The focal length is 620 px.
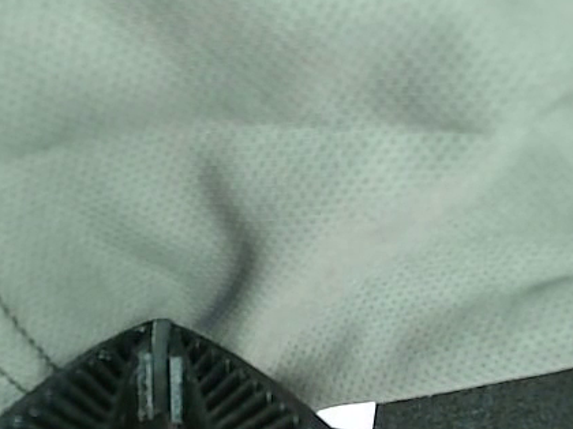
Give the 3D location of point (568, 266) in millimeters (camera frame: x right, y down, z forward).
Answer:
(70, 13, 164)

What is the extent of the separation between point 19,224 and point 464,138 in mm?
101

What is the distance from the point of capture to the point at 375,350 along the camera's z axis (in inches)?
6.22

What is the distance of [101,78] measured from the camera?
0.419 feet

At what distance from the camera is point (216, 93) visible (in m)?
0.134

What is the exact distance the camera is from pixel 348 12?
0.418 feet

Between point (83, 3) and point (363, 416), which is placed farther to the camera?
point (363, 416)

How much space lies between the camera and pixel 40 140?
131mm

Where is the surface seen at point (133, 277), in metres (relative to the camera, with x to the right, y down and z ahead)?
(-0.036, 0.015, 0.144)

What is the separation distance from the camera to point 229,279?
148 millimetres

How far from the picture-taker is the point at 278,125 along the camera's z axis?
0.454ft

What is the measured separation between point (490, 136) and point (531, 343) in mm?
54

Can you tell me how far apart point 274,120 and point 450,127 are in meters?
0.039

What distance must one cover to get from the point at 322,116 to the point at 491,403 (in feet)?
0.283

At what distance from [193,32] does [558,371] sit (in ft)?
0.393

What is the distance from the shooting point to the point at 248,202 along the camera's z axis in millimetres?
140

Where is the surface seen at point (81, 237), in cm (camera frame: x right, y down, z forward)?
(-4.7, 0.5, 13.8)

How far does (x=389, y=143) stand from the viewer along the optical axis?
0.140 meters

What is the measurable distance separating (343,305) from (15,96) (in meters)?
0.090
